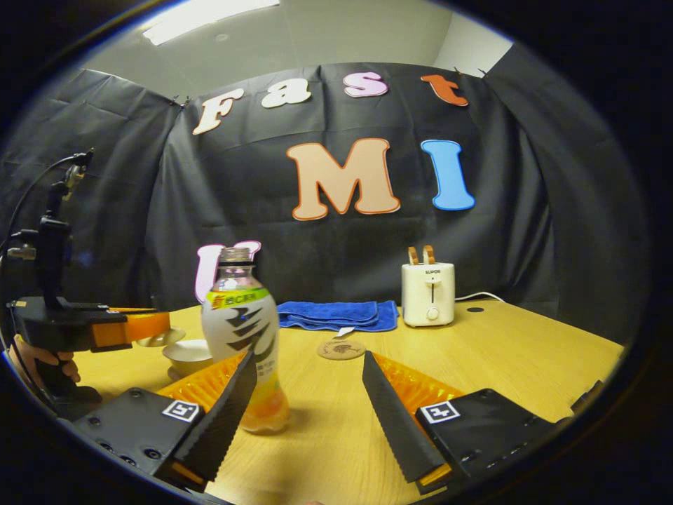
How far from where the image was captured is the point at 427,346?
34.5 cm

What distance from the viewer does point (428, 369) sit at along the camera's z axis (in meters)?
0.263

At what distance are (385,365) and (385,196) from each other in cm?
63.6

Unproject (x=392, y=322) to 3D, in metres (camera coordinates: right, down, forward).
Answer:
(0.136, 0.185, 0.491)

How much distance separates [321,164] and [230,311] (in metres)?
0.704

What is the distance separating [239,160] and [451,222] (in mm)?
832

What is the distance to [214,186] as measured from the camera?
76.6 cm

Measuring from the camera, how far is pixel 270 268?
75.5cm

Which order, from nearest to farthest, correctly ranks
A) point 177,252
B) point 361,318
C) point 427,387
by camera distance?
point 427,387 < point 361,318 < point 177,252

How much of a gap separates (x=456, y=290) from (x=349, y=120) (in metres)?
0.776

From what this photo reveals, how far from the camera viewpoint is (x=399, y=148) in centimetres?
67.5

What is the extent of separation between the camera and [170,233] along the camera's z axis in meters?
0.719

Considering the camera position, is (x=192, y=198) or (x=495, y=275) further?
(x=192, y=198)

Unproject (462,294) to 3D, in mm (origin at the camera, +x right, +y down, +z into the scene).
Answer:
(413, 149, 633)

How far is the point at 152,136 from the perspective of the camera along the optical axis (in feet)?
2.238

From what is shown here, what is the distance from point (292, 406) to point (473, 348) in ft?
1.006

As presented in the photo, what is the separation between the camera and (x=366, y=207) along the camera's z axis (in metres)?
0.689

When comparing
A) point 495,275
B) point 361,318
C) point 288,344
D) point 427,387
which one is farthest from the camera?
point 495,275

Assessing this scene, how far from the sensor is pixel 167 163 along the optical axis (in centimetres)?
71.2

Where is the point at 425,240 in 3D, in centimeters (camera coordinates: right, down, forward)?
(28.4, -4.2, 66.6)

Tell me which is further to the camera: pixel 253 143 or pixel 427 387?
pixel 253 143

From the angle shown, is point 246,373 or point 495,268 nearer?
point 246,373

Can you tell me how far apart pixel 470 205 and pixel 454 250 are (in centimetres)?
18.2
